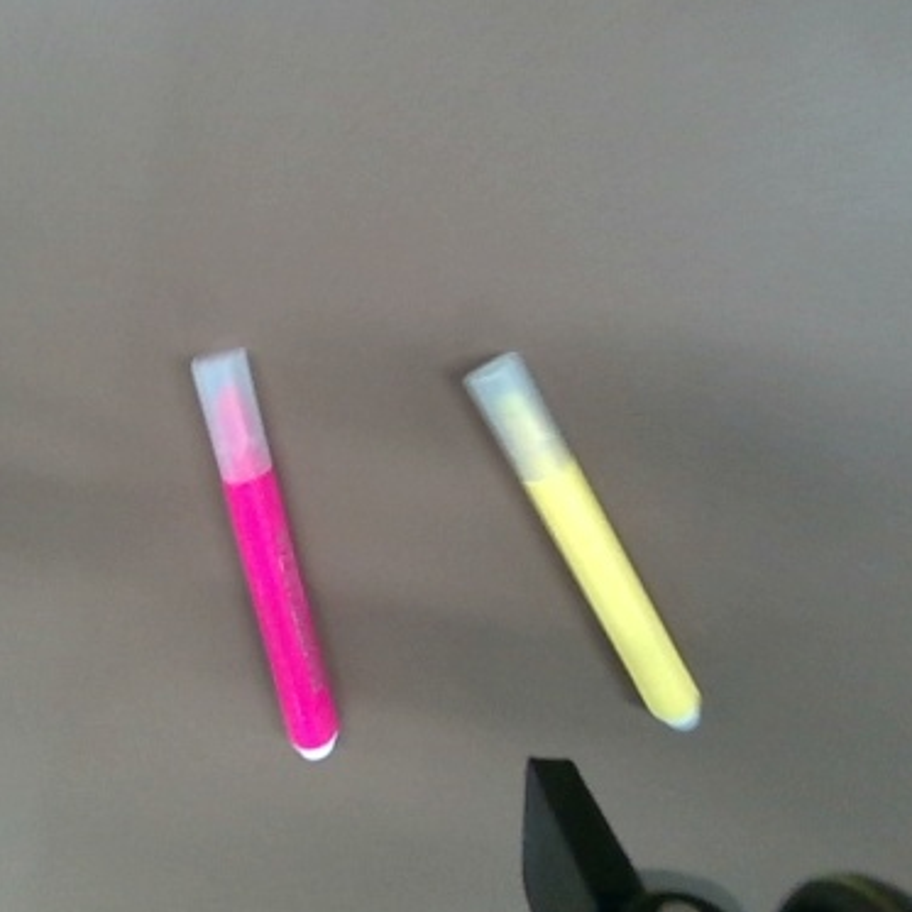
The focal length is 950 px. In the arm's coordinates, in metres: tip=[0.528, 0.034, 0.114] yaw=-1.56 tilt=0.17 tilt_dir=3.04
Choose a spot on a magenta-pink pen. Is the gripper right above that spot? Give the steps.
Magenta-pink pen: at (226, 389)
Where the gripper would land: (281, 525)
Offset right in the image ~ -0.015 m
Offset up in the image ~ 0.040 m
Image right, in the arm's axes = (cos(yaw), sin(yaw)) = (cos(-1.56), sin(-1.56)) = (0.011, -1.000)
Image up, in the arm's axes = (-sin(yaw), cos(yaw)) = (1.000, 0.011)
Move = offset right * image right + offset up * image up = -0.015 * (0.011, -1.000) + 0.040 * (1.000, 0.011) = (0.040, 0.015) m
New position = tip + move = (0.528, 0.034) + (0.040, 0.015) = (0.568, 0.049) m
Distance to move = sqrt(0.040**2 + 0.015**2) = 0.043 m
Lined up (within 0.02 m)? 0.043 >= 0.02, so no
